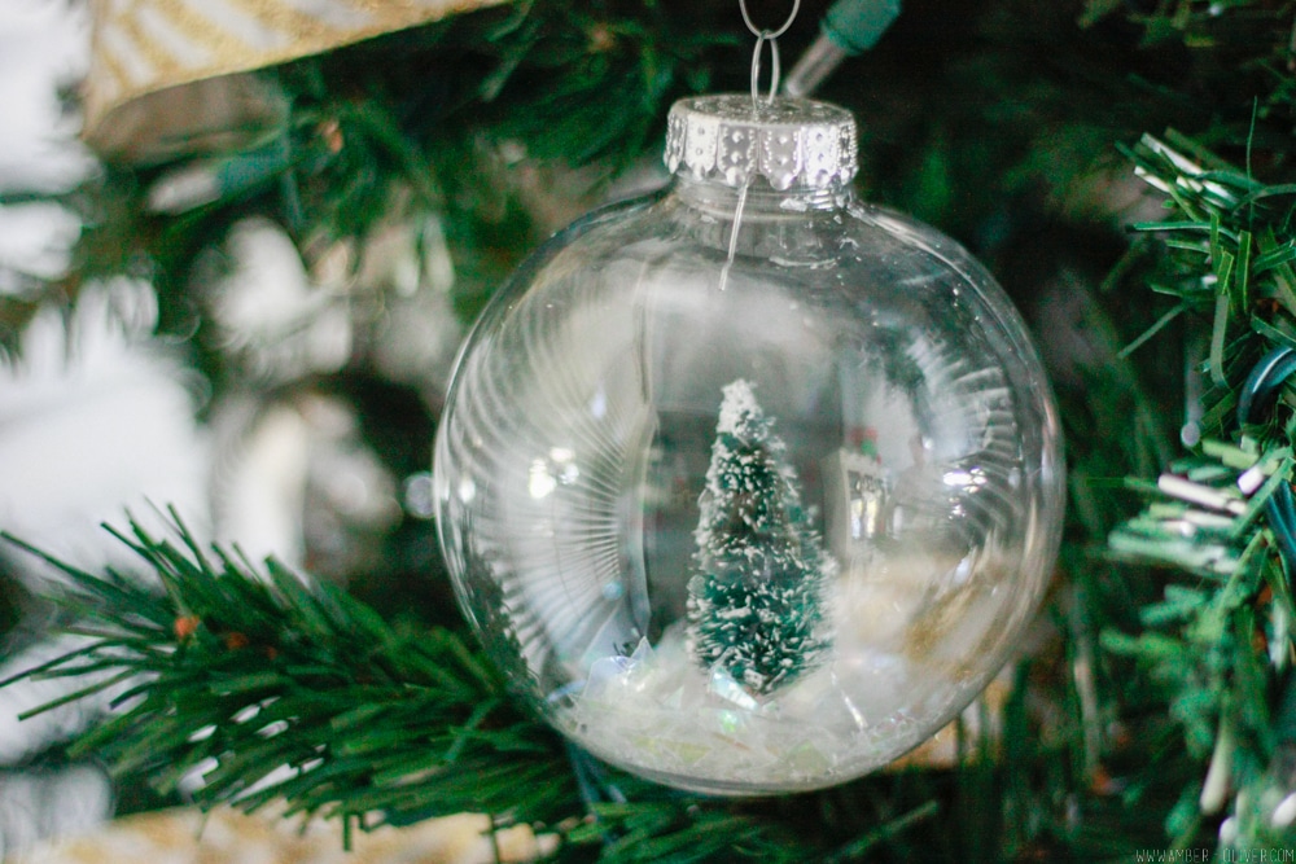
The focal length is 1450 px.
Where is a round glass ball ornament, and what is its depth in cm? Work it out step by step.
Position in the image: (751, 468)
Endpoints: (735, 789), (771, 100)
Size in pixels = √((771 - 735)² + (789 - 100)²) = 690 px
Physical size ≈ 9.0 cm
Depth = focal length · physical size / size in pixels = 1450 · 9.0 / 690 = 18.9 cm
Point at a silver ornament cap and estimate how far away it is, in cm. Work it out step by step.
Position in the image: (761, 141)
Endpoints: (666, 134), (856, 148)
Size in pixels = √((856 - 666)² + (148 - 134)²) = 191 px
Physical size ≈ 2.4 cm
Depth = focal length · physical size / size in pixels = 1450 · 2.4 / 191 = 18.2 cm
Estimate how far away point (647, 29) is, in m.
0.230
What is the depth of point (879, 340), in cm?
18.6
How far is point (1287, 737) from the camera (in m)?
0.166
